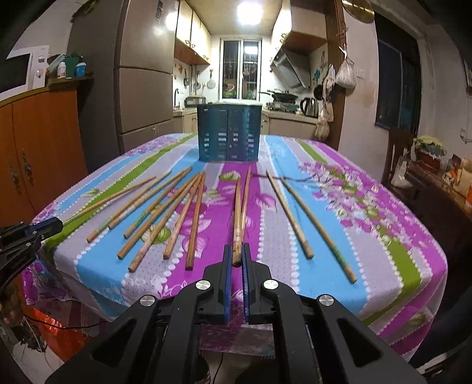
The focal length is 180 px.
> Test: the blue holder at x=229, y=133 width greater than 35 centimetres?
nope
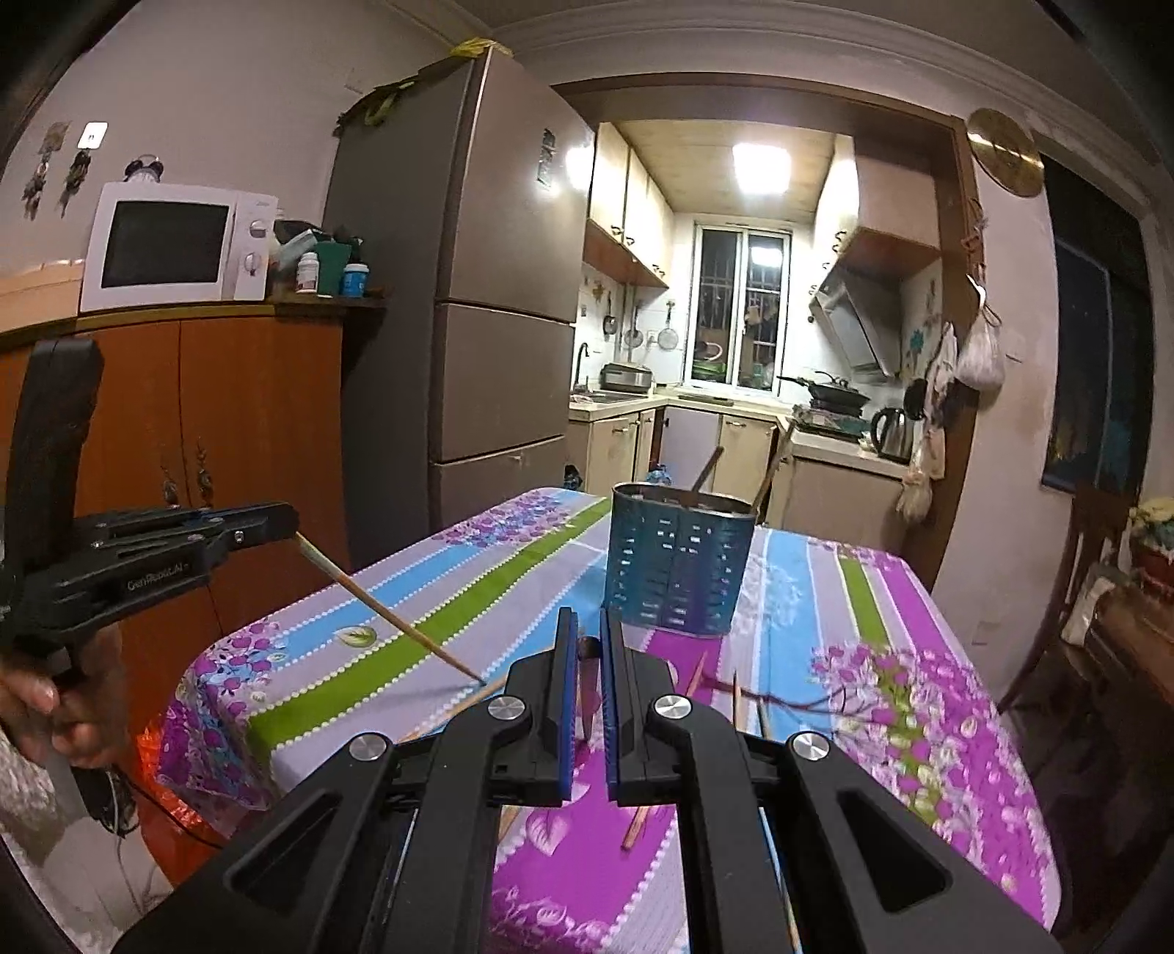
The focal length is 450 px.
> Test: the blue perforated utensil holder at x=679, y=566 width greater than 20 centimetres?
nope
